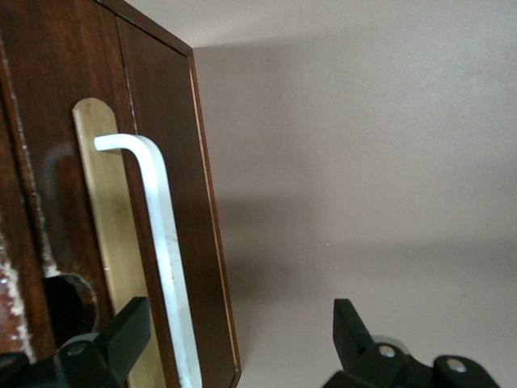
> Across and up/down, how far is the handle near [166, 242] from where the TCP is pointing?
0.039 meters left; 0.039 meters up
> Camera view: the shut drawer near [94, 242] left or right of the gripper?
Left
> In this picture, how far from the camera is the shut drawer near [94, 242]?
0.157 meters
